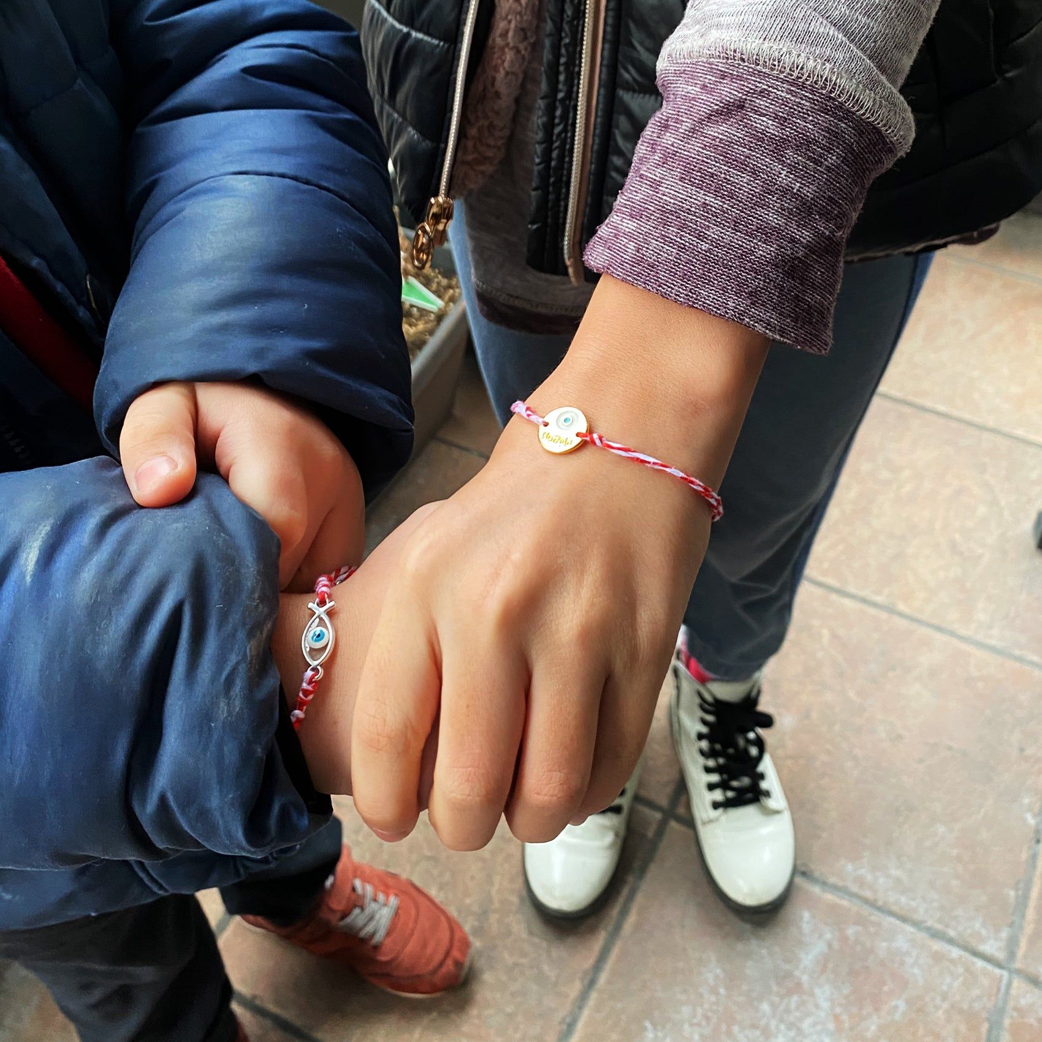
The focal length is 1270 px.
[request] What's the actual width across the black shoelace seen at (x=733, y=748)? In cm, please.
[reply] It measures about 5.6 centimeters.
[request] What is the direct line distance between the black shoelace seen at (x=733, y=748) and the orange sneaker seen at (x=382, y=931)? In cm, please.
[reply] Roughly 35.0 centimeters.
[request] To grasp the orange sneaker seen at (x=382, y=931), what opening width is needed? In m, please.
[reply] 0.086 meters or so.
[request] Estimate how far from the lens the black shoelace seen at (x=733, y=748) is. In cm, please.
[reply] Around 114.8 centimeters.
